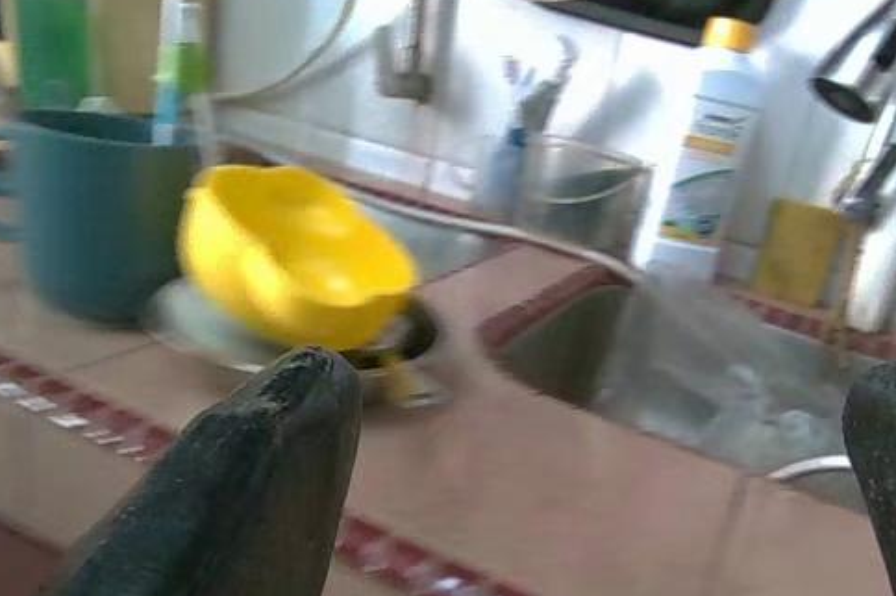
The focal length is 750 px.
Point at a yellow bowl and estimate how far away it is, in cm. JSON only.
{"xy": [248, 256], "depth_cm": 30.2}
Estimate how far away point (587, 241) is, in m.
0.683
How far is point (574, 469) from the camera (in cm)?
33.0
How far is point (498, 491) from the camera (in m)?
0.304
